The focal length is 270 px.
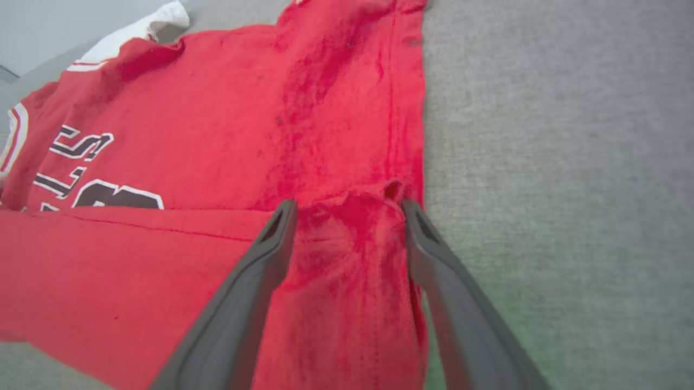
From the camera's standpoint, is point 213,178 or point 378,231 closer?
point 378,231

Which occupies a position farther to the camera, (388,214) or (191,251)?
(191,251)

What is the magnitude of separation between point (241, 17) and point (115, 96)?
123 millimetres

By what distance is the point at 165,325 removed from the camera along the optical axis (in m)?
0.117

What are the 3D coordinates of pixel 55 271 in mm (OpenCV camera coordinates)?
(-170, 47, 146)

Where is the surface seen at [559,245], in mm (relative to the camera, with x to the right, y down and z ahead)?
(75, 19, 90)

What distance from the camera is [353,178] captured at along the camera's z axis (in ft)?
0.387

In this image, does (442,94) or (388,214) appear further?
(442,94)

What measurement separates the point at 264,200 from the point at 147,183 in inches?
3.47

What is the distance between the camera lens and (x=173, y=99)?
0.620 ft

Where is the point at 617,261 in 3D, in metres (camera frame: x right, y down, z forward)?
(0.091, 0.024, 0.084)

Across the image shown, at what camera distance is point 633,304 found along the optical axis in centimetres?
7.9

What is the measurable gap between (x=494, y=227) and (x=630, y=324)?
4.9 cm

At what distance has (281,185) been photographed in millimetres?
126

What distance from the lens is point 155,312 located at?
0.395 feet

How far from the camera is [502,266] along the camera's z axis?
9.3 centimetres

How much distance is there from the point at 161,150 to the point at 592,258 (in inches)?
8.76

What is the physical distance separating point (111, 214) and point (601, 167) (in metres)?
0.242

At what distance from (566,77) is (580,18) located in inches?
1.75

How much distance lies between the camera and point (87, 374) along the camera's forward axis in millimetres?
121

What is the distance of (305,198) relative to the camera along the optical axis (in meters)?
0.121

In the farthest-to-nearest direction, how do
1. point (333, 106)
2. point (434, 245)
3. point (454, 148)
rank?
point (333, 106) → point (454, 148) → point (434, 245)

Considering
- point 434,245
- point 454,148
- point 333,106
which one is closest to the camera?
point 434,245
